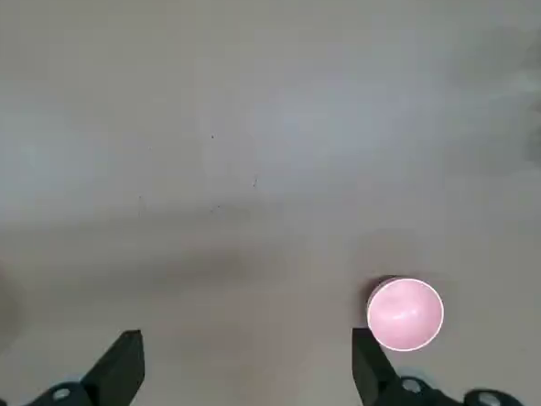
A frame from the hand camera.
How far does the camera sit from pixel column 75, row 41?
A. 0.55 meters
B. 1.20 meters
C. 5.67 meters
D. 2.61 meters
A
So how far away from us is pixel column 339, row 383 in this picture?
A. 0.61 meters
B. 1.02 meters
A
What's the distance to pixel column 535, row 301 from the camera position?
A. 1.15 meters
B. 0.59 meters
B
